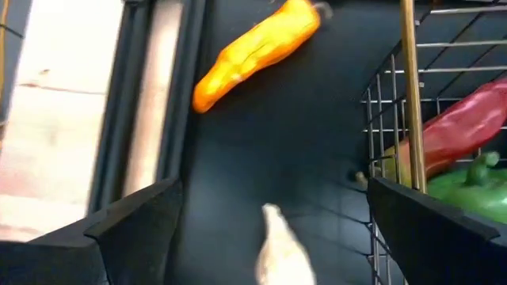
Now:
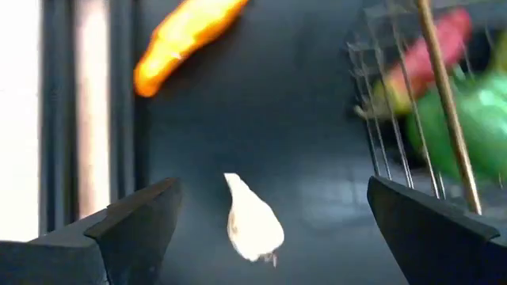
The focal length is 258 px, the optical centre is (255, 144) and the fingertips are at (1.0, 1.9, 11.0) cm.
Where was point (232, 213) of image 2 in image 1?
[265, 249]
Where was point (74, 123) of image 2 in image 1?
[131, 126]
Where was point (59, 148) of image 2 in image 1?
[115, 148]
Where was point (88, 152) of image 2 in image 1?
[139, 156]
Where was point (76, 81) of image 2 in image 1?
[141, 86]
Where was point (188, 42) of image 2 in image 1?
[250, 65]
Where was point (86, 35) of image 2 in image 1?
[159, 42]
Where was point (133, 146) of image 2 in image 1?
[180, 155]
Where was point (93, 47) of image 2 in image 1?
[161, 56]
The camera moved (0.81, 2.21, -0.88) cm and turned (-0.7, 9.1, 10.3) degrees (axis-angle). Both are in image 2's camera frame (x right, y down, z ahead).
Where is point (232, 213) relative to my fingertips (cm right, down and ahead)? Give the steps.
Same point in image 1: (265, 249)
Lens distortion: small
Without the rotation = (265, 249) rotated by (0.7, -9.1, -10.3) degrees = (242, 246)
Shift in y = 246 - 213 = 33 px
Pixels from centre = 246 - 144 = 102 px
Depth = (focal length * move down - pixels from centre * move ahead) / shift = (258 * 2.21 - 102 * (-0.88)) / 33 = (570.18 - (-89.76)) / 33 = 659.94 / 33 = 20.0 cm
Right of the camera = (x - centre x) * depth / focal length = (232 - 255) * 20.0 / 258 = -1.8 cm
Down from the camera = (y - centre y) * depth / focal length = (213 - 144) * 20.0 / 258 = 5.3 cm
From the fingertips = (right, down, depth) - fingertips = (-1.8, 5.3, 20.0) - (1.0, 1.9, 11.0) = (-2.8, 3.4, 9.0) cm
Is that point where the fingertips would close? no
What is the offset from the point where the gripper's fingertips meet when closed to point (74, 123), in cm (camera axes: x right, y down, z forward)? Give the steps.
Same point in image 1: (131, 126)
Lens distortion: small
Without the rotation = (131, 126) rotated by (0.7, -9.1, -10.3) degrees = (74, 150)
Shift in y = 150 - 123 = 27 px
Pixels from centre = 150 - 144 = 6 px
Depth = (focal length * move down - pixels from centre * move ahead) / shift = (258 * 2.21 - 6 * (-0.88)) / 27 = (570.18 - (-5.28)) / 27 = 575.46 / 27 = 21.3 cm
Right of the camera ~ -15.2 cm
Down from the camera ~ -1.8 cm
From the fingertips = (right, down, depth) - fingertips = (-15.2, -1.8, 21.3) - (1.0, 1.9, 11.0) = (-16.2, -3.7, 10.3) cm
Is that point where the fingertips would close? no
